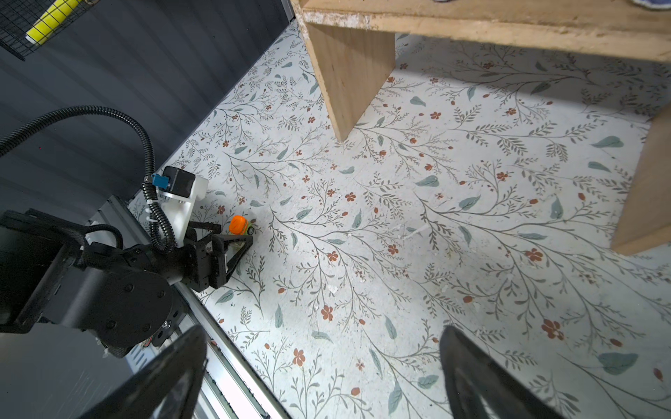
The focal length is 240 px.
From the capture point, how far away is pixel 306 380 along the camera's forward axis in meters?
0.297

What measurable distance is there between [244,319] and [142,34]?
60.3 centimetres

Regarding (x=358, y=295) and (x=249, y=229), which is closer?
(x=358, y=295)

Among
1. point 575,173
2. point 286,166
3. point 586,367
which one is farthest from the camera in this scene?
point 286,166

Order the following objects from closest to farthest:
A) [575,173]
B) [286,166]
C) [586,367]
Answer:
[586,367]
[575,173]
[286,166]

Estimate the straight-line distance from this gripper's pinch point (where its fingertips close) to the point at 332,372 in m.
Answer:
0.247

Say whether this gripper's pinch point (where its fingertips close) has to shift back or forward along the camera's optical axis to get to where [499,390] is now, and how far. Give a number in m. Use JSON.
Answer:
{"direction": "back", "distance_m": 0.028}

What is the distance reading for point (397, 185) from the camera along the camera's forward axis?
373 millimetres

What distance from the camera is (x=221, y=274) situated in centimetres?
31.8

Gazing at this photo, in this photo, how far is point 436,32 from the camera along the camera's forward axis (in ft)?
0.636

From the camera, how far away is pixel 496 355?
255 mm

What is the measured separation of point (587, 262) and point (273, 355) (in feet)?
1.292

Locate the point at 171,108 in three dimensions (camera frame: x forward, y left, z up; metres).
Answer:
(0.613, 0.396, 0.234)

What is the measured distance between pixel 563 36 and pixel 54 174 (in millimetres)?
807

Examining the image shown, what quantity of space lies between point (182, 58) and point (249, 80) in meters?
0.164

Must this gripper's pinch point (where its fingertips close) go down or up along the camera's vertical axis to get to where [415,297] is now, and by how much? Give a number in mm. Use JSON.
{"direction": "down", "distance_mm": 62}

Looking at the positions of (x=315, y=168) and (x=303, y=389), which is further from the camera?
(x=315, y=168)

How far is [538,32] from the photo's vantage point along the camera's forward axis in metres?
0.158

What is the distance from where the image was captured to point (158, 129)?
23.99 inches

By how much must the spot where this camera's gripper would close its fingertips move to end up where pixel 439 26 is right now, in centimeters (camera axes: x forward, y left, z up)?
(9.5, -9.5, 18.5)

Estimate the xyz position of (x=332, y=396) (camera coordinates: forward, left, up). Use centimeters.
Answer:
(28.2, -1.2, -21.7)

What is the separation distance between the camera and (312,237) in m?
0.378

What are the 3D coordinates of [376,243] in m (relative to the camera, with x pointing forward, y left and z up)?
(0.344, -0.077, -0.055)

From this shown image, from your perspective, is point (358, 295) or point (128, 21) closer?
point (358, 295)

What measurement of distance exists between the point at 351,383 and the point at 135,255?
28.8cm

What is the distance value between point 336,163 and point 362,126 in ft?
0.288

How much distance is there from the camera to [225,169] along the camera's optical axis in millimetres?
506
